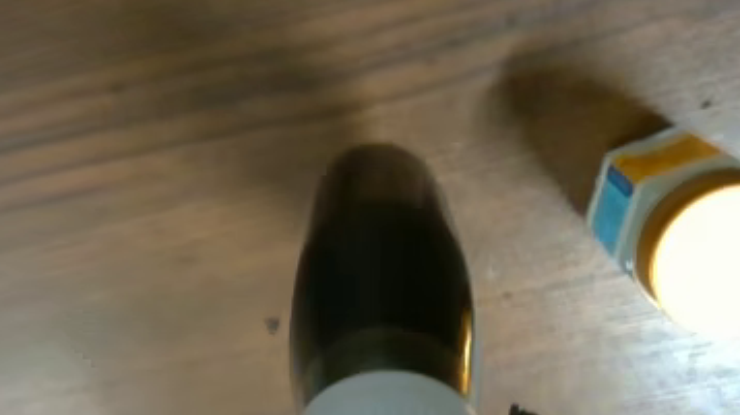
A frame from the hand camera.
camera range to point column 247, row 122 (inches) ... 7.9
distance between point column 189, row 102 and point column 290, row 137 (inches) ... 1.3
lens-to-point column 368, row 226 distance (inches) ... 4.8
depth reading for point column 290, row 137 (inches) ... 8.0
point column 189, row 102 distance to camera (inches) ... 7.9
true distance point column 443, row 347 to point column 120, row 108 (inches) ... 5.5
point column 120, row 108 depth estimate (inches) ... 7.9
